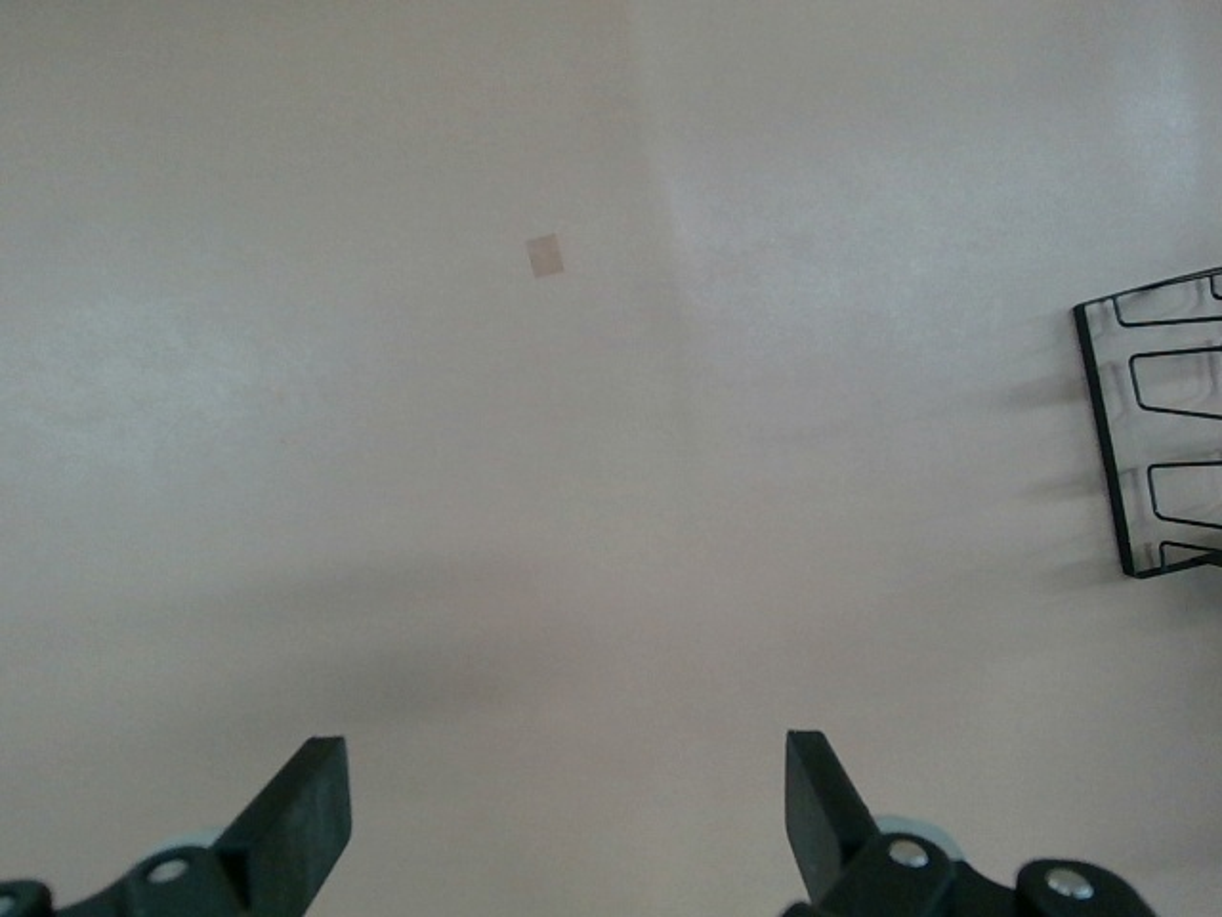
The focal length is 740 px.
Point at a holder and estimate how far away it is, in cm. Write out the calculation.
Position in the image: (1156, 430)
Edges: (1145, 285), (1190, 568)
Size in pixels = √((1190 - 1145)² + (568 - 285)²) = 287 px
Real size ≈ 23.1 cm
Distance = focal length × real size / size in pixels = 740 × 23.1 / 287 = 59.6 cm
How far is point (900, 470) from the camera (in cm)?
58.7
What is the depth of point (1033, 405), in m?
0.583
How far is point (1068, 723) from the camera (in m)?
0.607
